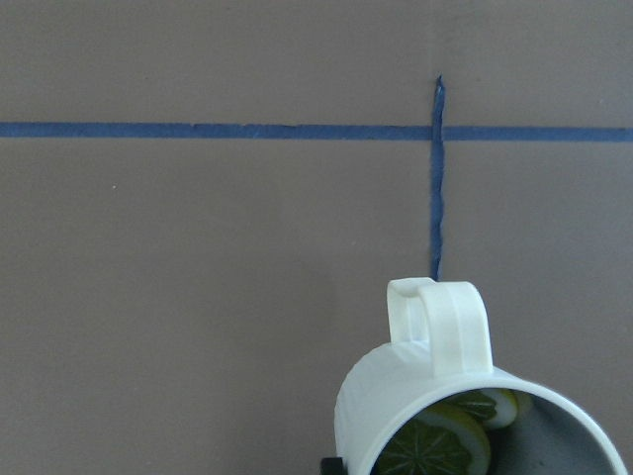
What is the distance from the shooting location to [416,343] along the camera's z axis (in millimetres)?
182

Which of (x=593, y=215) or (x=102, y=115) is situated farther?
(x=593, y=215)

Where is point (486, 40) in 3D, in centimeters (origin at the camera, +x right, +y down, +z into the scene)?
(12.0, -14.2, 32.5)

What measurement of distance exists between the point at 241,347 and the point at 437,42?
0.25 metres

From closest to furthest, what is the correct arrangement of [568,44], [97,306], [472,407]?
[472,407], [97,306], [568,44]

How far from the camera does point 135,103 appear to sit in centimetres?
30.5

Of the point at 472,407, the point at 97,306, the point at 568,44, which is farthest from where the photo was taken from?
the point at 568,44

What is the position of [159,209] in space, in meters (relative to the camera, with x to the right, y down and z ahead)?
(-0.105, -0.021, 0.306)

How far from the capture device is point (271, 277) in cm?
31.2

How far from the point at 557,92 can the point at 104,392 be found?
37.6 cm

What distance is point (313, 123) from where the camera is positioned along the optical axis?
1.033 feet

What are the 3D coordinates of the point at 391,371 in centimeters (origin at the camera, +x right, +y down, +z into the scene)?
(2.7, 4.7, 16.5)

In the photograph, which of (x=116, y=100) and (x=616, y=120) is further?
(x=616, y=120)

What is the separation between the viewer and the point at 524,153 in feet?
1.07

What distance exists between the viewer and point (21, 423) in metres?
0.30

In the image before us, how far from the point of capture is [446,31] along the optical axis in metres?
0.32

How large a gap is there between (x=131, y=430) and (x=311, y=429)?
0.12m

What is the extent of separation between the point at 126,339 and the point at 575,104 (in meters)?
0.35

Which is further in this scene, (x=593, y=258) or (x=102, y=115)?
(x=593, y=258)

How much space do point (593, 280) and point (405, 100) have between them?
18.8 cm

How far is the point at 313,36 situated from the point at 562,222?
219 millimetres

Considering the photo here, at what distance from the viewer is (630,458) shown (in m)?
0.33

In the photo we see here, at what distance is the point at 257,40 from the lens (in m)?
0.31
